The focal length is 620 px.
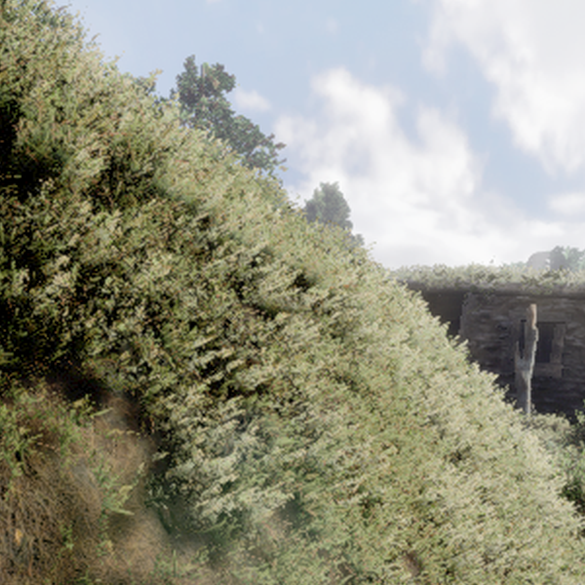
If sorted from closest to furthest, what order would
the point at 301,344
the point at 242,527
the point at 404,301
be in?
the point at 242,527 → the point at 301,344 → the point at 404,301

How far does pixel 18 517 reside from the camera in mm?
1524

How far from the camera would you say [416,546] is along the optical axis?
2485 millimetres

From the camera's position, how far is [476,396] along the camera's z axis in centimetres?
458

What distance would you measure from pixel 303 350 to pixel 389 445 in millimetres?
604

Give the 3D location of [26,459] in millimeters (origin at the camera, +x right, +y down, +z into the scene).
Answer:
(-680, 435, 1612)

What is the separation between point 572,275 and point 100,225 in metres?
12.3

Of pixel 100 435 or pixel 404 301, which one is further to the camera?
pixel 404 301

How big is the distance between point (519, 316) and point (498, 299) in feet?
2.31

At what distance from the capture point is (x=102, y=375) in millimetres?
1905

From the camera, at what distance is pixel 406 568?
7.94 ft

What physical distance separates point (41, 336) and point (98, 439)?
0.32 metres

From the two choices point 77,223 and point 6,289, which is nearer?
point 6,289

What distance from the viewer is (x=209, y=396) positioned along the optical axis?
2.21 meters

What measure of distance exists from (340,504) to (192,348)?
0.77m

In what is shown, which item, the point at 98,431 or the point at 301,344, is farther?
the point at 301,344

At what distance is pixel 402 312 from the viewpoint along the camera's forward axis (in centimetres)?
397

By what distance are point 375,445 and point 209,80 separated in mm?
33902

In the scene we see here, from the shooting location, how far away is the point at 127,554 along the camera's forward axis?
1.64 m

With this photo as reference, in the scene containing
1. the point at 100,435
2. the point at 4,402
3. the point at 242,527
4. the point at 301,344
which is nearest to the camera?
the point at 4,402

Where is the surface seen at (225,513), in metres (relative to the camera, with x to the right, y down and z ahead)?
(-0.22, 0.72, 1.96)

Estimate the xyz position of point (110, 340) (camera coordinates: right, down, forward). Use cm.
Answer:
(-53, 15, 187)

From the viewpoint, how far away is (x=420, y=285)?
48.8 ft
